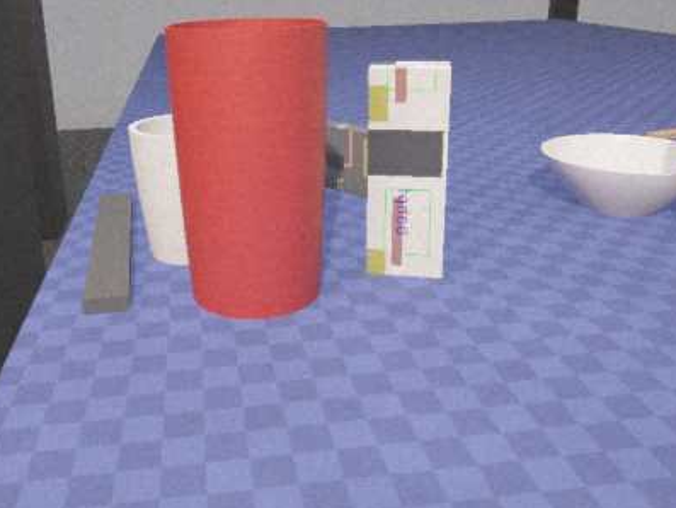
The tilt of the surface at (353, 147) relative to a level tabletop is 90 deg.
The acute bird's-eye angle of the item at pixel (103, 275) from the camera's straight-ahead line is 15 deg.
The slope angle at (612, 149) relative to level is 56 deg.
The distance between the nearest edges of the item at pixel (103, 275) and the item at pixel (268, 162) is 2.7 cm.
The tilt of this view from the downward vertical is 67 deg.
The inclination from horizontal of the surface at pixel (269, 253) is 87 deg.
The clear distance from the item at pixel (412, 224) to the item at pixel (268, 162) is 2.1 cm.
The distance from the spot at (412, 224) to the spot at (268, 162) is 8.7 cm.
